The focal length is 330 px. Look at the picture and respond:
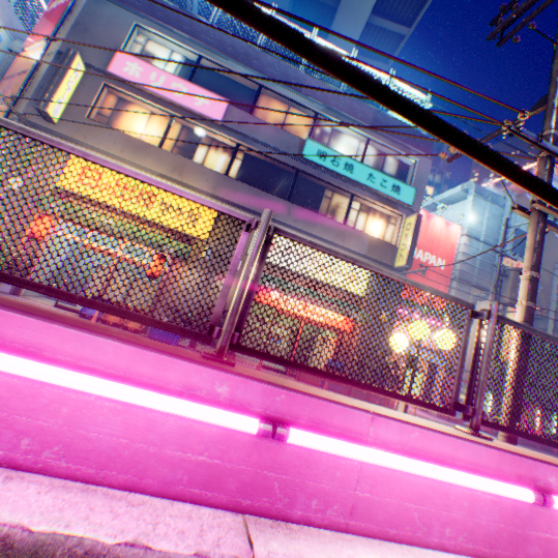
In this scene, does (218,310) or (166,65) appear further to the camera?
(166,65)

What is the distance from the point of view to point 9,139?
1143 centimetres

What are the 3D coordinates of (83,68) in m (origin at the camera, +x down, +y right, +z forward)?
(-7.81, -7.22, 11.97)

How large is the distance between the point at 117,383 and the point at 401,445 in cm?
209

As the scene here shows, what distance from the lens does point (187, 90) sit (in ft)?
42.6

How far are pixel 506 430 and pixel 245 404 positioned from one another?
9.54 ft

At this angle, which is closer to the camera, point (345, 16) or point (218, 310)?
point (218, 310)

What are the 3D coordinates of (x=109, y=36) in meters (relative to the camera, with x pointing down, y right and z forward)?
(-9.48, -6.61, 12.52)

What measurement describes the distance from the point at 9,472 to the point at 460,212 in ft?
73.4

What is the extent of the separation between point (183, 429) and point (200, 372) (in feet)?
1.19

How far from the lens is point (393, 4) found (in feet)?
69.8

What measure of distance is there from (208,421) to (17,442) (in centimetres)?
108

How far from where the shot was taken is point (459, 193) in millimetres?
19482

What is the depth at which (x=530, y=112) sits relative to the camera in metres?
5.33

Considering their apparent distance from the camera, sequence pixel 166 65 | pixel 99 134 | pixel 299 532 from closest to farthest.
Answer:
1. pixel 299 532
2. pixel 99 134
3. pixel 166 65

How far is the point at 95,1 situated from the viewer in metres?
12.5

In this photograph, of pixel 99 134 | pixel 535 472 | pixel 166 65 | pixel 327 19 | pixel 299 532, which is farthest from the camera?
pixel 327 19

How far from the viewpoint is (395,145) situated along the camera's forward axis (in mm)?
15441

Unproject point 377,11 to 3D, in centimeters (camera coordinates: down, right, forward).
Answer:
(-1892, 698, 2209)

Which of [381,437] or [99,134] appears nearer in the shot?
[381,437]

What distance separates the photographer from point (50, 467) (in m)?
2.04

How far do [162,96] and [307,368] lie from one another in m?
13.4

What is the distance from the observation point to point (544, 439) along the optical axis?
359 cm
